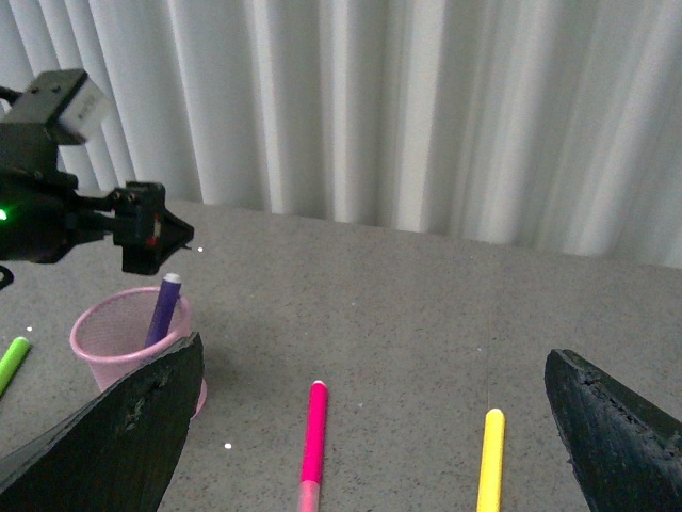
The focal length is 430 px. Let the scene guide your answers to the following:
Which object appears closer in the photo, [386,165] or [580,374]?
[580,374]

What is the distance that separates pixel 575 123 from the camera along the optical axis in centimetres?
56.3

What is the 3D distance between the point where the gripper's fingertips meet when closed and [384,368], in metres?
0.334

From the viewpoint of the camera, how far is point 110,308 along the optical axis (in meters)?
0.368

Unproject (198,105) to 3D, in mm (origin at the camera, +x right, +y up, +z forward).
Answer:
(-225, 247, 667)

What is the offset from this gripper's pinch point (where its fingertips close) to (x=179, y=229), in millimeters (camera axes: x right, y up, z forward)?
(-131, 47, 224)

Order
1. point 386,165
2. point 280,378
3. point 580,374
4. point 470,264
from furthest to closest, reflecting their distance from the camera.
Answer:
point 386,165 > point 470,264 > point 280,378 > point 580,374

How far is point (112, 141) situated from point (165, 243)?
22.07 inches

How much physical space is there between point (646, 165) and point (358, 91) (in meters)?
0.397

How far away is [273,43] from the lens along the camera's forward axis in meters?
0.594

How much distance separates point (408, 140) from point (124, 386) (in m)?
0.590

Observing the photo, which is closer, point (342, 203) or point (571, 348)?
point (571, 348)

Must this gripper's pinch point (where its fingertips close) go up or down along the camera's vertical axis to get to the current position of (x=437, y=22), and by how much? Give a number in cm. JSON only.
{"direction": "up", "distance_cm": 32.0}

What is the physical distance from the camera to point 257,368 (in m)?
0.421

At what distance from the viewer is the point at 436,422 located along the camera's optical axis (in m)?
0.367

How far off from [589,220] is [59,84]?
630 millimetres

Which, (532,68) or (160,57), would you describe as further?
(160,57)

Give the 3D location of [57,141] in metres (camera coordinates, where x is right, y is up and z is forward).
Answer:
(-0.175, 0.074, 0.260)

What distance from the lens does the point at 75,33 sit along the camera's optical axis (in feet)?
2.160

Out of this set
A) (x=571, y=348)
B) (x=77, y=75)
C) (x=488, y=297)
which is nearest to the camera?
(x=77, y=75)

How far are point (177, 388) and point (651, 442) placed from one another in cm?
8.6

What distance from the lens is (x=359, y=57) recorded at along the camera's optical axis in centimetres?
58.0

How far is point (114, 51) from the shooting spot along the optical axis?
64.8 cm

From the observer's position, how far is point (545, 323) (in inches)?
18.97

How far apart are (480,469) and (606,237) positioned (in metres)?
0.430

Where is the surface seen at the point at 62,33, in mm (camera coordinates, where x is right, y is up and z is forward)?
(-443, 362, 669)

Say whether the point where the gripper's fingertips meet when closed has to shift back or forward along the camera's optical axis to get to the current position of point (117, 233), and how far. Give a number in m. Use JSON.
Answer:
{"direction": "forward", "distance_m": 0.181}
